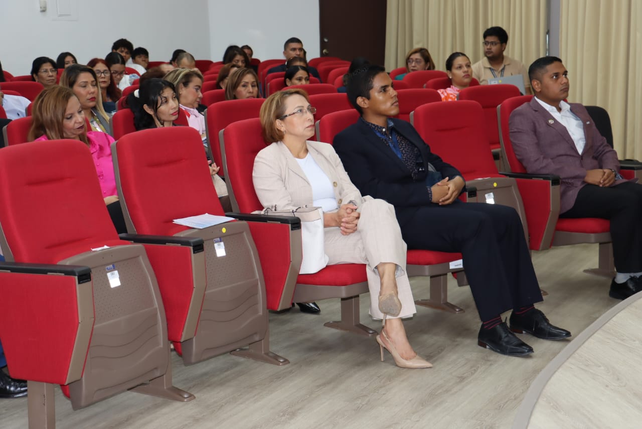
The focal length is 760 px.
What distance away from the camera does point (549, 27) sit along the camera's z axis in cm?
816

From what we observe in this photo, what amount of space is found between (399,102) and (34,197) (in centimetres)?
254

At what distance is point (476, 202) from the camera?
3514 millimetres

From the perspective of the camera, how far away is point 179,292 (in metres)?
2.74

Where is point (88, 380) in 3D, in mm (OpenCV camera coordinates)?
(-742, 528, 2414)

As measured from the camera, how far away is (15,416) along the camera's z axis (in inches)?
106

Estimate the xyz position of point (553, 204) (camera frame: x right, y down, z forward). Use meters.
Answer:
(1.15, -0.05, 3.74)

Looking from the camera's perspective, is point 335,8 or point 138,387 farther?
point 335,8

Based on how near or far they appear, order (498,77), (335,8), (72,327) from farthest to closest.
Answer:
(335,8)
(498,77)
(72,327)

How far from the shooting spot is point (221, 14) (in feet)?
35.9

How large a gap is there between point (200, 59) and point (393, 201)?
26.4ft

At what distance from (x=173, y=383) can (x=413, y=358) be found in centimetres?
97

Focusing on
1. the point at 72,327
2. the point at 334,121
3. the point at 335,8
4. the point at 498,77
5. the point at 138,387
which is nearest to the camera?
the point at 72,327

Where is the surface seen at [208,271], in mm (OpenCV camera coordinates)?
(-425, 216, 2861)

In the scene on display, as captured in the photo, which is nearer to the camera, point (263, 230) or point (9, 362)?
point (9, 362)

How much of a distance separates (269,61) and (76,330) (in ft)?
23.4

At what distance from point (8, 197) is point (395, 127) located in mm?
1808

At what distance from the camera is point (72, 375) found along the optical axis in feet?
7.68

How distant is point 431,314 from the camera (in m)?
3.76

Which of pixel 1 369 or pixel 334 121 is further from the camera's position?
pixel 334 121

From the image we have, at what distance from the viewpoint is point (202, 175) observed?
3.13 meters

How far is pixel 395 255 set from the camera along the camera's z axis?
3039 mm

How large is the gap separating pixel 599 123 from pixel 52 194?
3.36 metres
